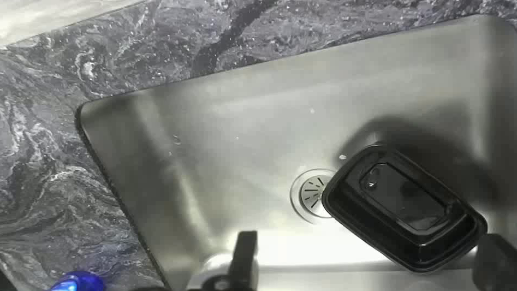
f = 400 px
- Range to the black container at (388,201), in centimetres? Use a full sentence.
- From the lens, the black container at (388,201) is about 64 cm away.
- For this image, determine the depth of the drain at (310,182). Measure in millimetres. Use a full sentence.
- The range from the camera to the drain at (310,182) is 671 mm.
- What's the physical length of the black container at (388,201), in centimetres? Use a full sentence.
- The true length of the black container at (388,201), not its pixel size, is 23 cm.
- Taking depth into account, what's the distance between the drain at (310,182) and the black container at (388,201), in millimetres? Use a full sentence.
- Taking depth into account, the drain at (310,182) and the black container at (388,201) are 131 mm apart.
